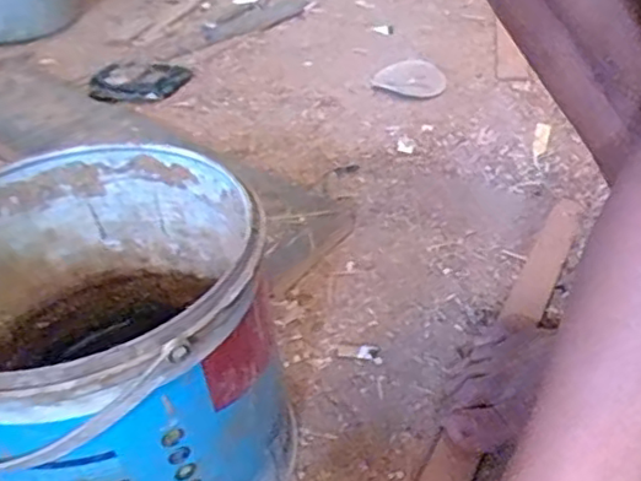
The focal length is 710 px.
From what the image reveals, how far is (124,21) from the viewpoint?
1.14m

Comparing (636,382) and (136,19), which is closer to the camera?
(636,382)

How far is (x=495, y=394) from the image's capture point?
47.0 cm

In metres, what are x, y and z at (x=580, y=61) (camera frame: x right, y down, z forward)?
(0.141, -0.097, 0.369)

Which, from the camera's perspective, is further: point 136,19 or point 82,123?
point 136,19

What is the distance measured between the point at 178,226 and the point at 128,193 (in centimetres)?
3.7

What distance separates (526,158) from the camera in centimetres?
74.4

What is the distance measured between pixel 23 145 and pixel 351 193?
0.37 meters

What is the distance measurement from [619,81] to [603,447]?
190mm

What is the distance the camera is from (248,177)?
742mm

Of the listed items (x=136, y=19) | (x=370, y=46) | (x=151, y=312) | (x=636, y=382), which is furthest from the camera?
(x=136, y=19)

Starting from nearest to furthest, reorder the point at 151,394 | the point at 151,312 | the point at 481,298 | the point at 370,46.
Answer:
1. the point at 151,394
2. the point at 151,312
3. the point at 481,298
4. the point at 370,46

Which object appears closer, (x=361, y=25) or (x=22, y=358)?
(x=22, y=358)

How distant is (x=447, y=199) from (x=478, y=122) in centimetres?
15.9

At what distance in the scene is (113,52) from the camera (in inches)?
40.34

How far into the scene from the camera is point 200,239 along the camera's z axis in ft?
1.58

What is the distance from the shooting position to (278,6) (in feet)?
3.74

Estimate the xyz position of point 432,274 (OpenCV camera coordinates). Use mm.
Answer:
(100, 30, 619)

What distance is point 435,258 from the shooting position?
0.63 m

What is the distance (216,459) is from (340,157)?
17.30 inches

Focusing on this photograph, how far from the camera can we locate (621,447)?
0.954 ft

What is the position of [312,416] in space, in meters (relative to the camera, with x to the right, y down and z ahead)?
(-0.004, 0.126, 0.514)

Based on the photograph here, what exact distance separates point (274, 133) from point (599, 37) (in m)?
0.52
